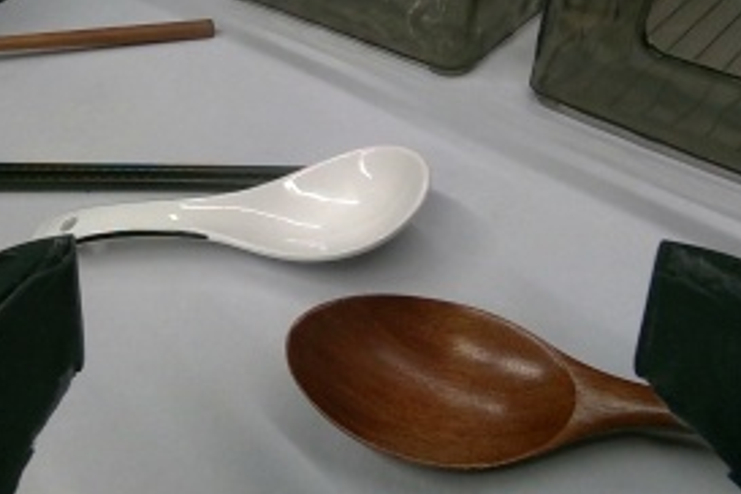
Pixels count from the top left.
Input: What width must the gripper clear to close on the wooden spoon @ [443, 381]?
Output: Roughly 0.036 meters.
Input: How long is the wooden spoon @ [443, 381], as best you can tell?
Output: Roughly 0.076 meters.
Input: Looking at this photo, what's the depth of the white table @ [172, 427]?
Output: Roughly 0.148 meters.
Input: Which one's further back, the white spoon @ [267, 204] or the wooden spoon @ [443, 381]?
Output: The white spoon.
